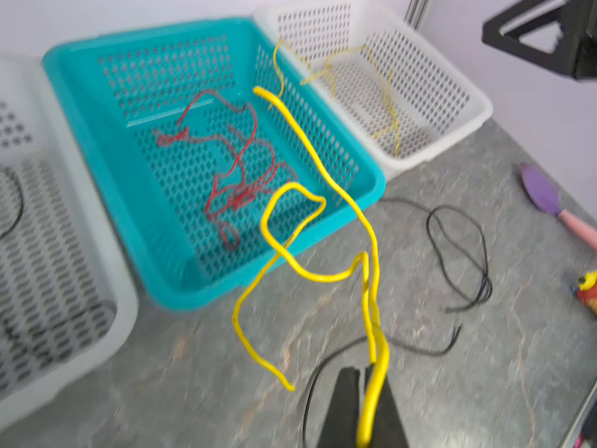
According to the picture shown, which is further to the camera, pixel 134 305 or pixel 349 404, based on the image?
pixel 134 305

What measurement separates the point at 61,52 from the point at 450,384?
0.58m

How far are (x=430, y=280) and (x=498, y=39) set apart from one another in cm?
29.4

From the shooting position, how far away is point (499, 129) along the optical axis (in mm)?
574

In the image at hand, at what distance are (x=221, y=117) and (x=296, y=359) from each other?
1.183ft

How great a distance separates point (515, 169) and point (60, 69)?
70.2 centimetres

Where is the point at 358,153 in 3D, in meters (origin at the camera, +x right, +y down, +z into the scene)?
(0.077, -0.082, 0.368)

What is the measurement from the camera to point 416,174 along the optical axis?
49.6 cm

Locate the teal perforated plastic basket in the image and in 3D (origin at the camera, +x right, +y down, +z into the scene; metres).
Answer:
(142, 35), at (-0.196, -0.229, 0.430)

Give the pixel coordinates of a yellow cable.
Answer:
(378,352)

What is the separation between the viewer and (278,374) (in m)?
0.35

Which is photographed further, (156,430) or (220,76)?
(220,76)

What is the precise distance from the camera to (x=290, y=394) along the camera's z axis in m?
0.34

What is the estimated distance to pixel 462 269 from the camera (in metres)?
0.42

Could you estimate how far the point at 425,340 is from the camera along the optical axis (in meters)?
0.37

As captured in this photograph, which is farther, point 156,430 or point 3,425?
point 156,430

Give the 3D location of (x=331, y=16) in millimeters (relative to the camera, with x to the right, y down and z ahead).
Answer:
(64, -362, 551)

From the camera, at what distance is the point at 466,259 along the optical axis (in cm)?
42.8

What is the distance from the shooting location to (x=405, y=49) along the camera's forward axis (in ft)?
1.74
